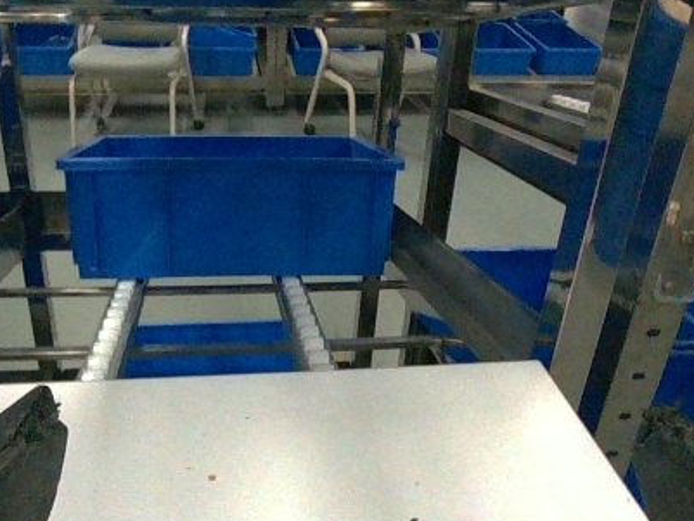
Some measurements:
What is the depth value of pixel (357, 179) in cm? Number only.
96.9
which is deeper pixel (345, 412) or pixel (205, 509)
pixel (345, 412)
Depth estimate for pixel (582, 331), please. In cm, please. Number only.
60.2
which is deeper pixel (687, 232) or pixel (516, 450)
pixel (687, 232)
how far is it pixel (507, 450) to pixel (582, 331)
In cm, please. Number only.
14.8
What's the depth of pixel (507, 450) in this frame in cm? Number only.
50.6
